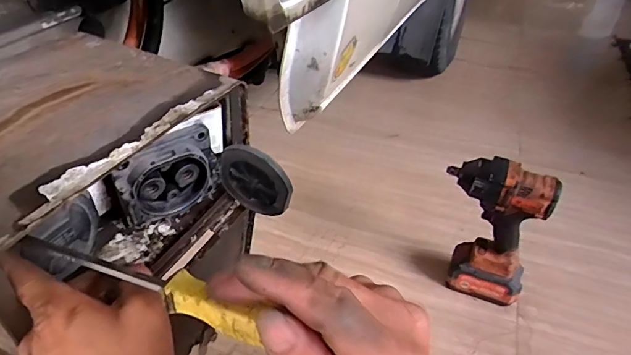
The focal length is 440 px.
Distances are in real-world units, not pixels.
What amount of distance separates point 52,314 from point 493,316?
2.352 ft

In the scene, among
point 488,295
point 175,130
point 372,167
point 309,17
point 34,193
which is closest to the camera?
point 34,193

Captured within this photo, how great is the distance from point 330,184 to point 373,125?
27.6 centimetres

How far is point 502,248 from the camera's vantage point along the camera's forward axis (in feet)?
2.44

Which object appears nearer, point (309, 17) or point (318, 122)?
point (309, 17)

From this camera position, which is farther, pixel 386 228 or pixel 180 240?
pixel 386 228

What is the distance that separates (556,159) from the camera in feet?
3.45

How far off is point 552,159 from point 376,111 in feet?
1.46

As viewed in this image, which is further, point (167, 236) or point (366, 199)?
point (366, 199)

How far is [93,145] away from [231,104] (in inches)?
5.40

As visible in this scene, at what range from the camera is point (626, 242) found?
91.0 centimetres

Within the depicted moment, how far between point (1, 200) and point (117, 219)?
166 mm

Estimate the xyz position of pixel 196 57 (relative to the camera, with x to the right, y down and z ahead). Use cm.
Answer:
(-19.7, -19.8, 72.0)

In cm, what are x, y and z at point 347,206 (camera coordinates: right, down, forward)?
(7.0, 6.4, 95.9)

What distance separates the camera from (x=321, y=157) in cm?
111.2

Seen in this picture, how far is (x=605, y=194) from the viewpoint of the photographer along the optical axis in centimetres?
102.8

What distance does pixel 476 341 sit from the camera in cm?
73.7

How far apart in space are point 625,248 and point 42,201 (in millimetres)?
1027

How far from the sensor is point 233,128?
0.42 m

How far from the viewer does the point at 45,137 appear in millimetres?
297

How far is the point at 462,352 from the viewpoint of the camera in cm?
72.3

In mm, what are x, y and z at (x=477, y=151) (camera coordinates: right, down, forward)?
(406, -64, 1096)

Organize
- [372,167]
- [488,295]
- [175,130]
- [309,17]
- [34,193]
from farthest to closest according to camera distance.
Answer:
1. [372,167]
2. [488,295]
3. [309,17]
4. [175,130]
5. [34,193]
